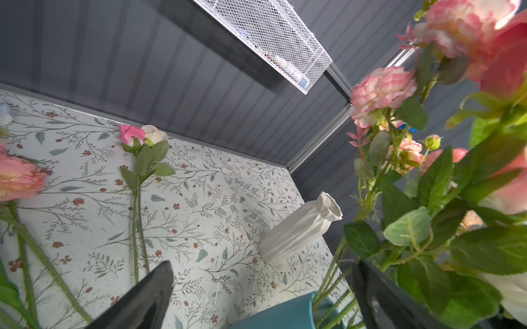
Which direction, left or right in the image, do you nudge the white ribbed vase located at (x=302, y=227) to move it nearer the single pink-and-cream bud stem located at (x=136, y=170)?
Left
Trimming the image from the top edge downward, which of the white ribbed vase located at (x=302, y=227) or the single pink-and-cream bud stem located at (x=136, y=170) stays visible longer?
The white ribbed vase
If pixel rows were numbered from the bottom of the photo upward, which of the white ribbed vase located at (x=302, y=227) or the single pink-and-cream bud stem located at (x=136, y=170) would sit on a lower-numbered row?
The white ribbed vase
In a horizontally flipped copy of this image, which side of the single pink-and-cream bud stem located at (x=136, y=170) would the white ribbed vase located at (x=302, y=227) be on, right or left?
Left
